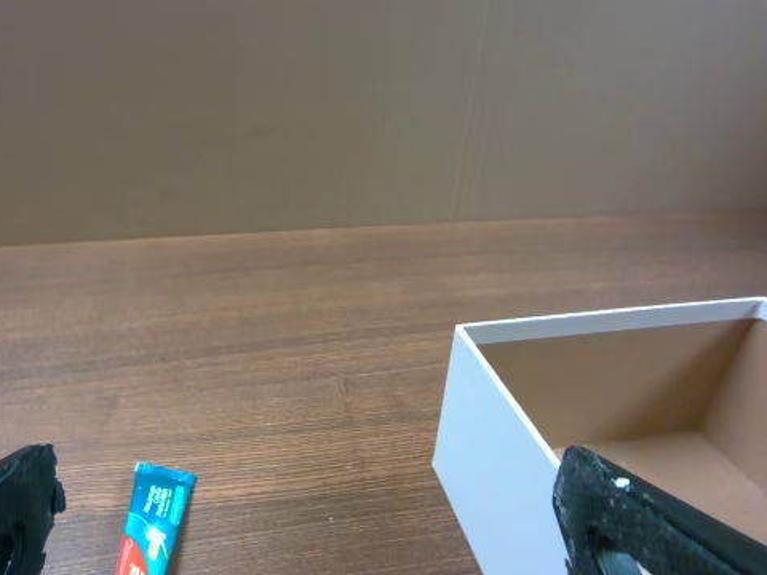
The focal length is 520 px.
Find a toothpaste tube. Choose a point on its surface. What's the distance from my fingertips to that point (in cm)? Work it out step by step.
Where the fingertips would meet: pixel (303, 472), depth ≈ 9.5 cm
Toothpaste tube: pixel (165, 486), depth ≈ 28.9 cm
Forward = object depth - fingertip depth = 28.9 - 9.5 = 19.4 cm
Right of the fingertips ≈ -7.9 cm
Down from the fingertips ≈ 7.7 cm
Total distance = √(forward² + right² + down²) = √(19.4² + (-7.9)² + 7.7²) = 22.3 cm
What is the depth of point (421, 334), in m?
0.436
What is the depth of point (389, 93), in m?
0.559
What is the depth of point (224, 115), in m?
0.549
